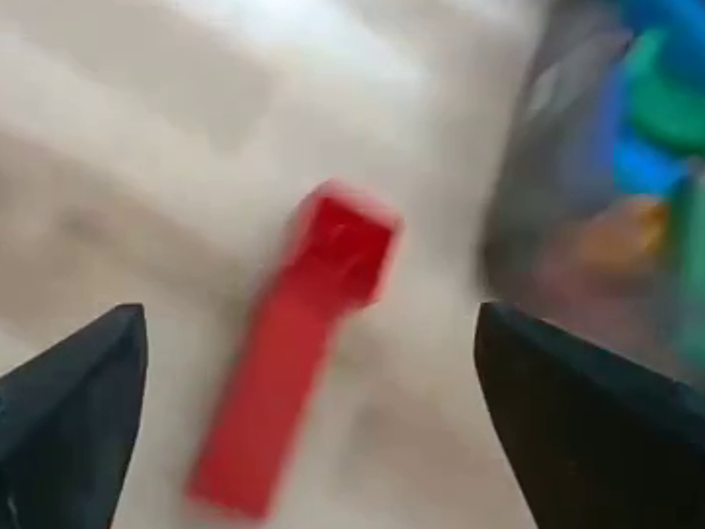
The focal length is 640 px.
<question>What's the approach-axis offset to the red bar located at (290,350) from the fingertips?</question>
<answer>I'd say 81 mm.</answer>
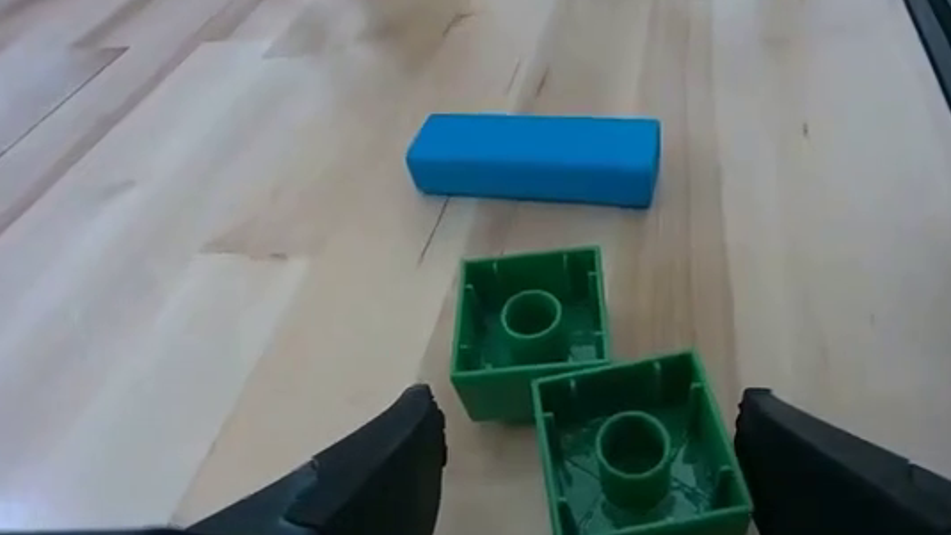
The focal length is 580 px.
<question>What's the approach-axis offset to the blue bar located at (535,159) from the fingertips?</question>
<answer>I'd say 74 mm.</answer>
